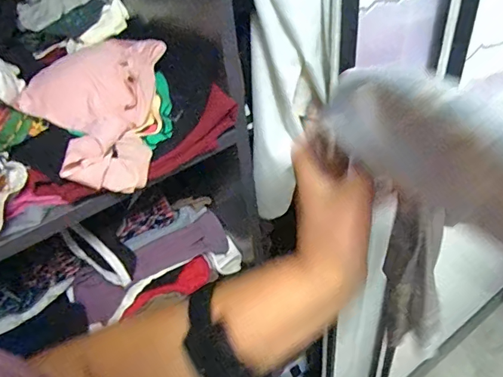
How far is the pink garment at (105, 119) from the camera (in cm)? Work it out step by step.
Opposite edges: (111, 38), (111, 191)
Actual span ≈ 17.1 cm
Span in the image = 191 - 38 = 153 px
Focal length ≈ 440 px
Distance from the camera = focal length * actual span / span in the image = 440 * 17.1 / 153 = 49.2 cm
